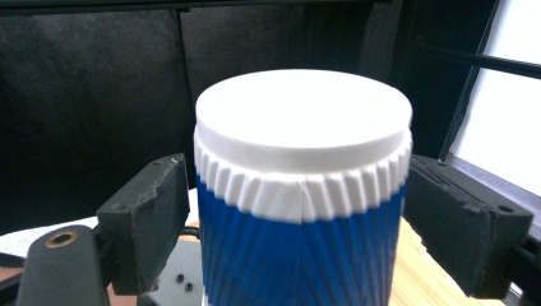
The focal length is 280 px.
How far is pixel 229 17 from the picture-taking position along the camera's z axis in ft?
3.58

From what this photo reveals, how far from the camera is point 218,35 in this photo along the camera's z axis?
3.654ft

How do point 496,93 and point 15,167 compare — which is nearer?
point 15,167

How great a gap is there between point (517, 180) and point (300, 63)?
1342 millimetres

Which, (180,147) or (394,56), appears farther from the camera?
(394,56)

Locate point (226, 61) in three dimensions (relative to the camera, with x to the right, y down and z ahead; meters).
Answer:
(-0.182, -0.391, 1.175)

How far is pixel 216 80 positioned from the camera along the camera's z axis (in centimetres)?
120.3

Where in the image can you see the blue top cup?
[300,249]

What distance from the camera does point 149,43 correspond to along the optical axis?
103.5cm

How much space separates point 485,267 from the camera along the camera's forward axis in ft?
0.22

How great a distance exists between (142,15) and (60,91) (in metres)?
0.40

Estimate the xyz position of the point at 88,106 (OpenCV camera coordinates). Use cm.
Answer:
(-68.0, -17.8, 103.6)

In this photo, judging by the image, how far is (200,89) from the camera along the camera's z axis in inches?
47.29

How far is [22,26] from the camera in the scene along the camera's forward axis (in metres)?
0.85

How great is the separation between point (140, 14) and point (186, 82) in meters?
0.29

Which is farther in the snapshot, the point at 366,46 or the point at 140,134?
the point at 366,46

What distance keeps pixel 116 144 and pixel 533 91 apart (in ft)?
6.33

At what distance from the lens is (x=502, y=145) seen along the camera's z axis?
150.6cm
